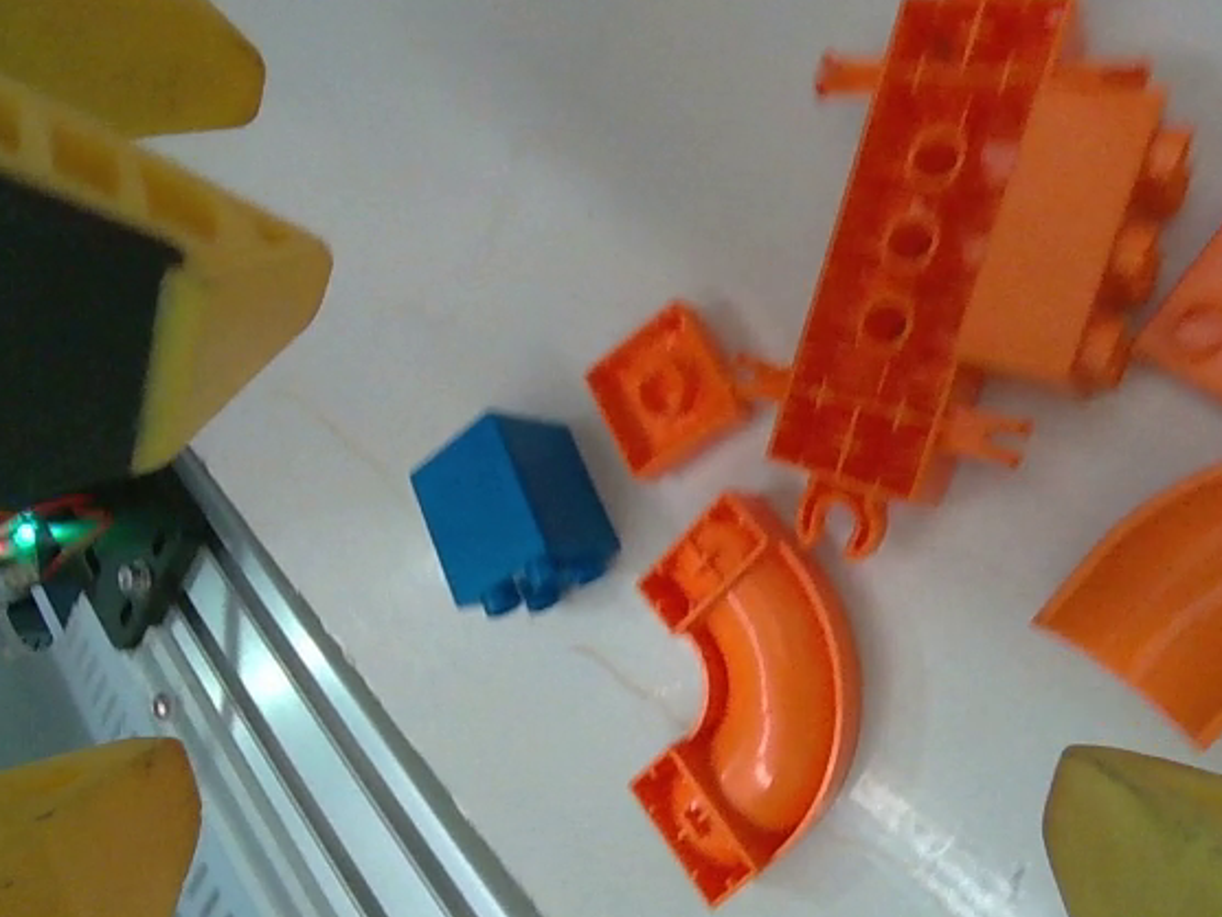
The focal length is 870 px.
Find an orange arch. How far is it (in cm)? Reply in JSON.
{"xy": [757, 707], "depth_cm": 18.5}
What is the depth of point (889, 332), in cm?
16.6
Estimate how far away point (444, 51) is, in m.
0.27
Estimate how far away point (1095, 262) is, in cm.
13.7
